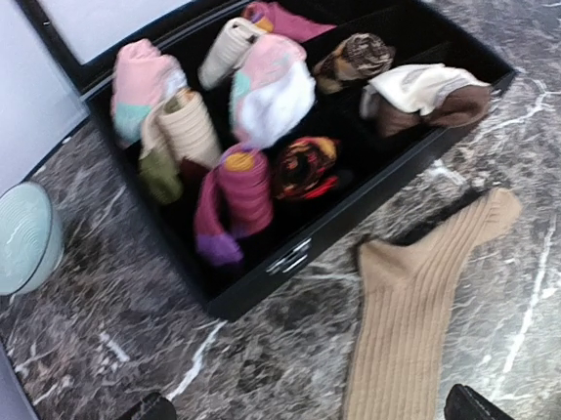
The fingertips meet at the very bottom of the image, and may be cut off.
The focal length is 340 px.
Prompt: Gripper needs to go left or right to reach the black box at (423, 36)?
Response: right

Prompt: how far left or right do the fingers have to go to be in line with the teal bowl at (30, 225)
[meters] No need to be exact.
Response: left 0.28 meters

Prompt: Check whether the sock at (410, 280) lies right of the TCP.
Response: yes

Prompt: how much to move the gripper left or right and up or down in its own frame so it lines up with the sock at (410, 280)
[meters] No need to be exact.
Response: right 0.08 meters, down 0.05 meters

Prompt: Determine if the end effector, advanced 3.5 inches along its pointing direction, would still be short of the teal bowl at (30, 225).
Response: yes

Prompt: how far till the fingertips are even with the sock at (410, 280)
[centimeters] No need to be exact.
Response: ~16 centimeters

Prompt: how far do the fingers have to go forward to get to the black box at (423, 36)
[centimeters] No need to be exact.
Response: ~31 centimeters

